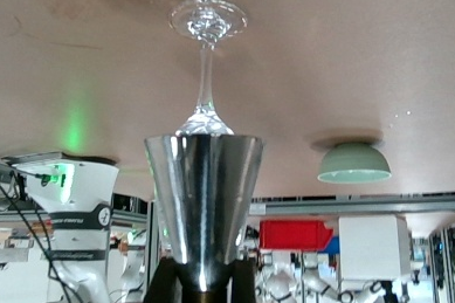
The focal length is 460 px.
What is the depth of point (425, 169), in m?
1.051
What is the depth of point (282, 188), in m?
1.373
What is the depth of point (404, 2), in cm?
37.2
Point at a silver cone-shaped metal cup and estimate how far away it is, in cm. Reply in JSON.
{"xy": [204, 173], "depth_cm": 13.5}
